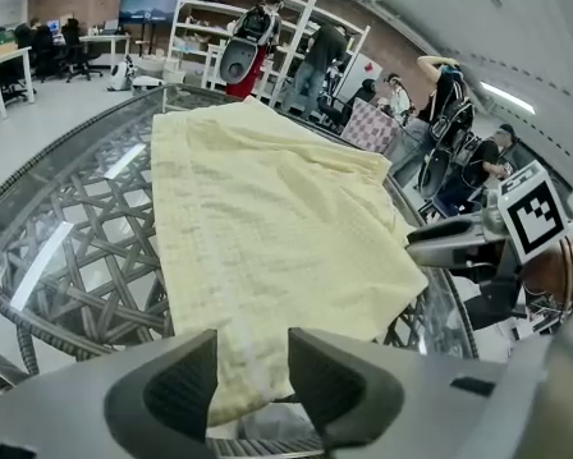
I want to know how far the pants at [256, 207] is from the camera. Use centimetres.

18.4

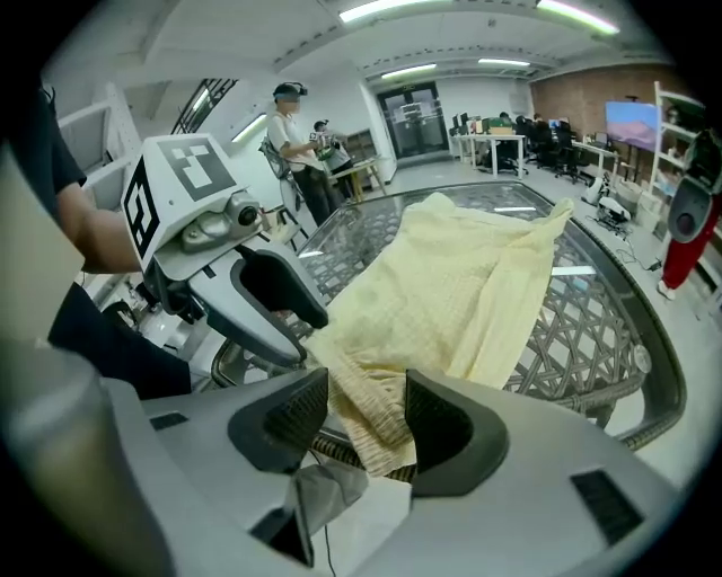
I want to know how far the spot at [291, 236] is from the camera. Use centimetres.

139.4

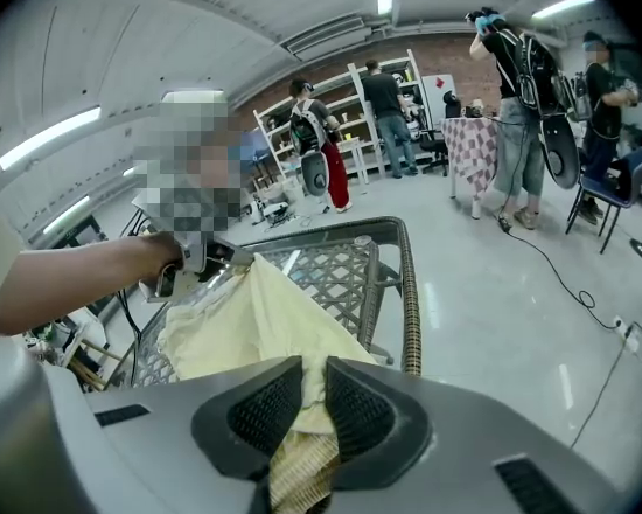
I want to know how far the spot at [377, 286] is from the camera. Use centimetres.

23.7

